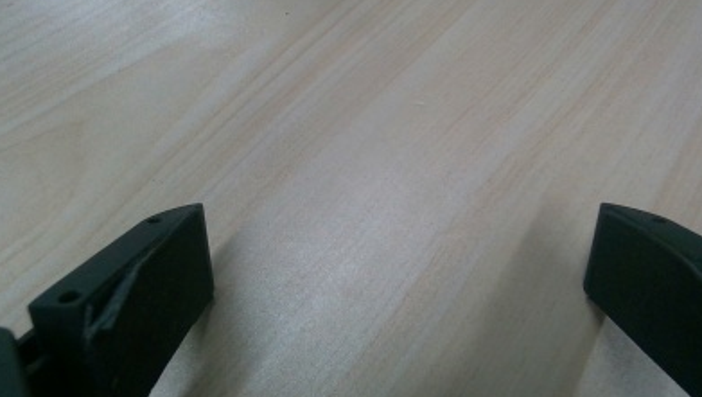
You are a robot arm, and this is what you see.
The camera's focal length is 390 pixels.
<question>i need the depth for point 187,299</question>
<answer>8.2 cm</answer>
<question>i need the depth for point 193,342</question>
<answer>9.4 cm</answer>
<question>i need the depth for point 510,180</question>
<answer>13.0 cm</answer>
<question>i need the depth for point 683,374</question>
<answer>6.7 cm</answer>
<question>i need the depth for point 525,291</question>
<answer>11.5 cm</answer>
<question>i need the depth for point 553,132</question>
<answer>13.8 cm</answer>
